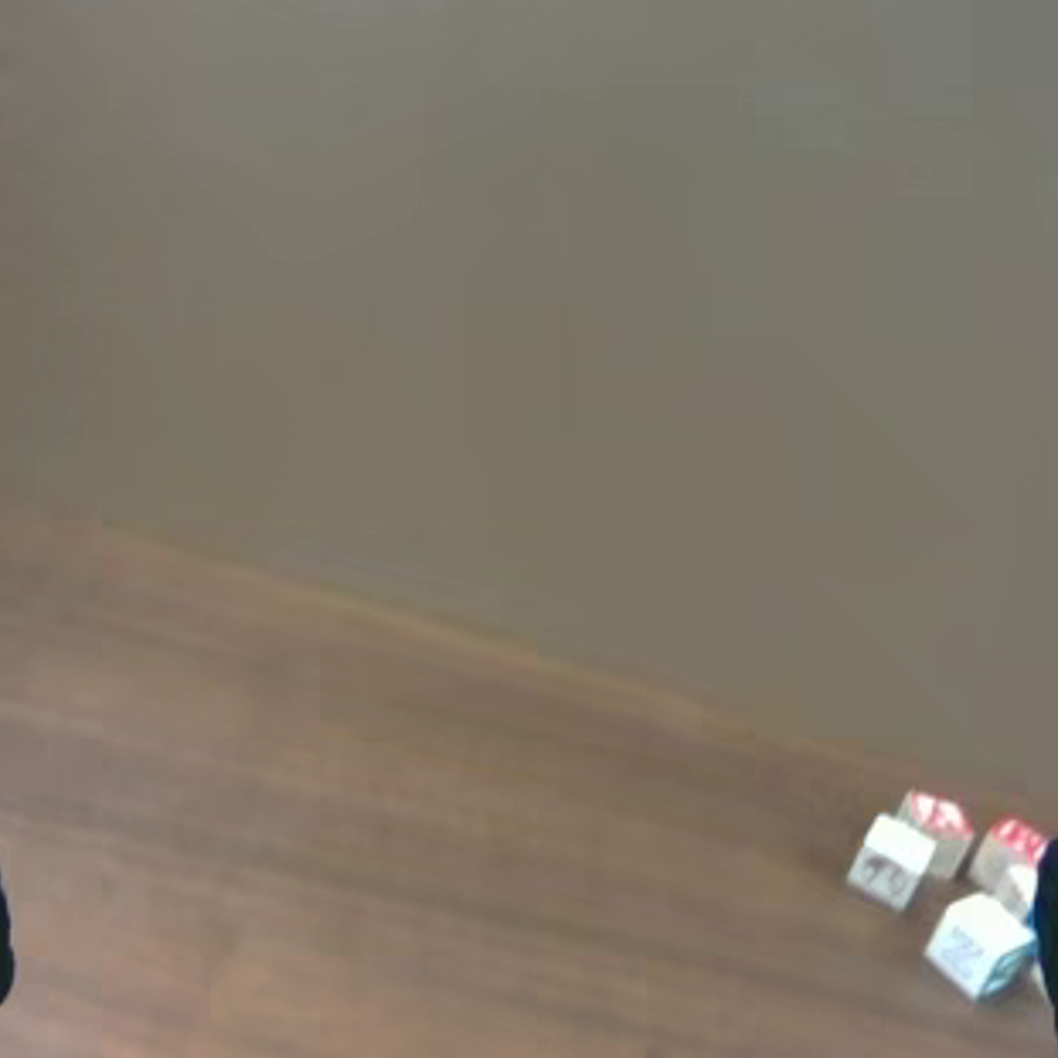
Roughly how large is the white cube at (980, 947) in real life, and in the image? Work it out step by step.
Actual span ~ 4.1 cm
Edges: (946, 916), (1014, 977)
Span in pixels = sqrt((1014 - 946)**2 + (977 - 916)**2) = 91 px
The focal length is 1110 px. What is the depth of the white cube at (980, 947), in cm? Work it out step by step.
Depth = focal length * actual span / span in pixels = 1110 * 4.1 / 91 = 50.0 cm
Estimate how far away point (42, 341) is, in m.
0.648
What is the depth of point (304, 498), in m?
0.669
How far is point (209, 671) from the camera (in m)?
0.572
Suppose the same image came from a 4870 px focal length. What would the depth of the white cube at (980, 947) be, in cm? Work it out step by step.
Depth = focal length * actual span / span in pixels = 4870 * 4.1 / 91 = 219.4 cm
